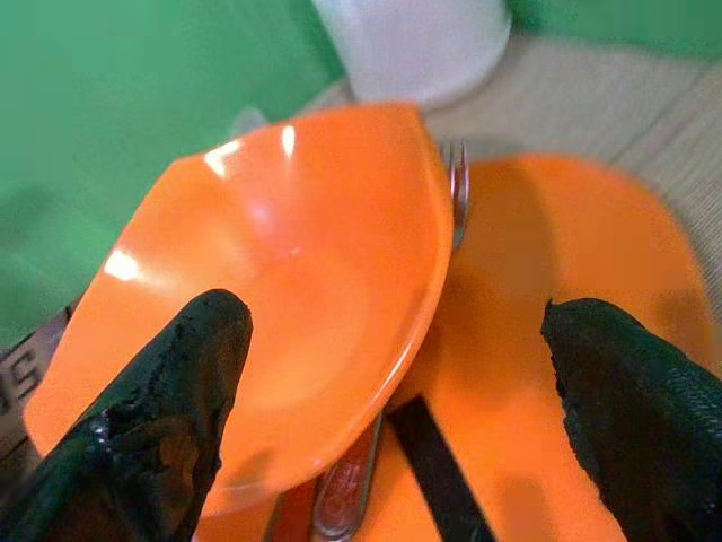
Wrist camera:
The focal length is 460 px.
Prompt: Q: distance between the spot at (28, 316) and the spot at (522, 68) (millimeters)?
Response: 385

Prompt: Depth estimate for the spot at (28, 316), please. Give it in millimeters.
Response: 344

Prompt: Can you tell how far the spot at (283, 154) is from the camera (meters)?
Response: 0.221

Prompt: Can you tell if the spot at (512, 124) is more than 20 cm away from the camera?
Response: yes

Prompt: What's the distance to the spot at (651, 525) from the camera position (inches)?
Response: 2.6

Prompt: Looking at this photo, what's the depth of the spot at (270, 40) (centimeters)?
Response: 30.5

